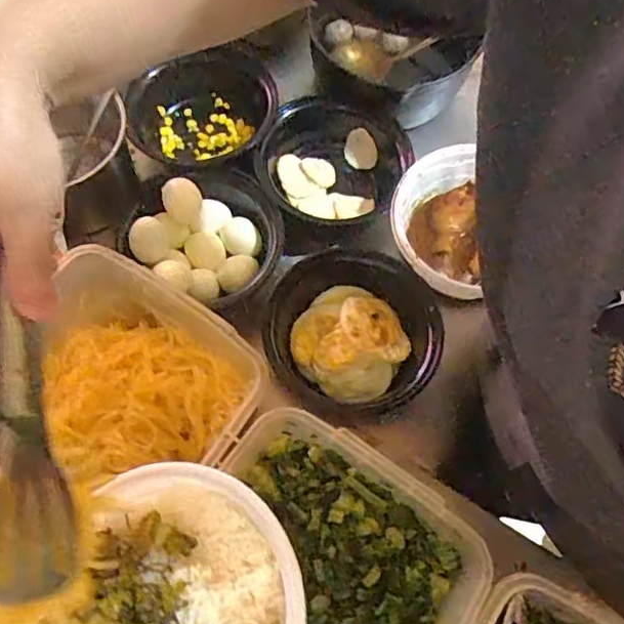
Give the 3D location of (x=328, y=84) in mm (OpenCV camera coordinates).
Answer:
(18, -248, 647)

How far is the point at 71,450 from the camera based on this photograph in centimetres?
45.7

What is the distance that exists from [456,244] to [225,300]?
0.832 ft

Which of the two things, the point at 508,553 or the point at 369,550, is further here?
the point at 508,553

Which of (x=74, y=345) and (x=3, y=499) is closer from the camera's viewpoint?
(x=3, y=499)

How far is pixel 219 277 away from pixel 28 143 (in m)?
0.331

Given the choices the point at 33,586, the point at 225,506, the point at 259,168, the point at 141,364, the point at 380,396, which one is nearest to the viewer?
the point at 33,586

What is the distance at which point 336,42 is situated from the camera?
0.699 m

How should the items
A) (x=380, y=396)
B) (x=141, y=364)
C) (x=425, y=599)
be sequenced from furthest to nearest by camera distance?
(x=380, y=396)
(x=141, y=364)
(x=425, y=599)

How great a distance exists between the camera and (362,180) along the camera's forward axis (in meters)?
0.695

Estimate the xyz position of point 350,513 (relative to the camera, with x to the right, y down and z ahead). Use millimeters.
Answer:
(31, 161, 464)

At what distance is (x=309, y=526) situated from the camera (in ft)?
1.508

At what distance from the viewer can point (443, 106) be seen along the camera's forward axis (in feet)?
2.307

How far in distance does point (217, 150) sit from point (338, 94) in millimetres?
156

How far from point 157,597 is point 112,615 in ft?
0.085

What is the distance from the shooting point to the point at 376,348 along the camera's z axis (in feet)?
1.862

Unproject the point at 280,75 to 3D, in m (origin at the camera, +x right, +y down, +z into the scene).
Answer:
(-0.039, -0.292, 0.732)

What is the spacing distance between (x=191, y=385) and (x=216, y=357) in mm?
36

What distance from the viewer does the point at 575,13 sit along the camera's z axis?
0.228 meters

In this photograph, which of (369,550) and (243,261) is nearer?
(369,550)

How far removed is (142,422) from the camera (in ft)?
1.582

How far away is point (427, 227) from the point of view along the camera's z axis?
2.080 ft

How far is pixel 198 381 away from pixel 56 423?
0.393 ft
